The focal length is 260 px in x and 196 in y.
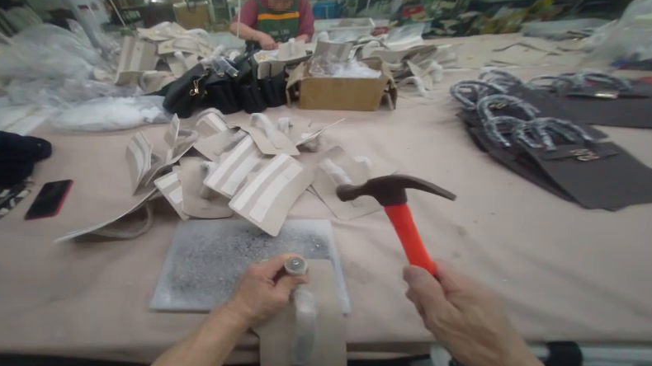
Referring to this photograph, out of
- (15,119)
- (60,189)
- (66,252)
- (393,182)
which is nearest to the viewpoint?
(393,182)

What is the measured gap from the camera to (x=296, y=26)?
157.7 centimetres

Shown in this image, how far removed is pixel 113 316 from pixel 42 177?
55.9 centimetres

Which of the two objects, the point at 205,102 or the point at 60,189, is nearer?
the point at 60,189

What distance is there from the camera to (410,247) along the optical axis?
1.013 feet

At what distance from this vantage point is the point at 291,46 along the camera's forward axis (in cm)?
106.1

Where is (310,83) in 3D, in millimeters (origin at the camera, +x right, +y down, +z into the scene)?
(-54, -429, 850)

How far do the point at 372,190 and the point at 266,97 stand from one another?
29.33 inches

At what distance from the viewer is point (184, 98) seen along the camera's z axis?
771mm

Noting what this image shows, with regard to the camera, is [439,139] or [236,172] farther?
[439,139]

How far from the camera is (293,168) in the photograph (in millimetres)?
585

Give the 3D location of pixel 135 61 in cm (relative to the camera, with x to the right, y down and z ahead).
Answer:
(-76.1, -67.0, 87.9)

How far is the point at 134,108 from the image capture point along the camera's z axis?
0.770 meters

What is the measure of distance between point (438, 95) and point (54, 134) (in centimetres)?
138.6

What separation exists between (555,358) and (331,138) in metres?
0.654

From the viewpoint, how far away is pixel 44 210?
458 mm

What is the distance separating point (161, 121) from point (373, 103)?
0.707m

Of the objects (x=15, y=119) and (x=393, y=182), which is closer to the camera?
(x=393, y=182)

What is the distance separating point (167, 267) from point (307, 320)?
24.8 centimetres

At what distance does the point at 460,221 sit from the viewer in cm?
60.4

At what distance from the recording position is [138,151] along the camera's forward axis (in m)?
0.597

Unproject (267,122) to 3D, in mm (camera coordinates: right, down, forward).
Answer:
(-153, -210, 662)

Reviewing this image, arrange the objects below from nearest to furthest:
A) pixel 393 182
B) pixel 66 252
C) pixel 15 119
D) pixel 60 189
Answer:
pixel 393 182 → pixel 66 252 → pixel 60 189 → pixel 15 119
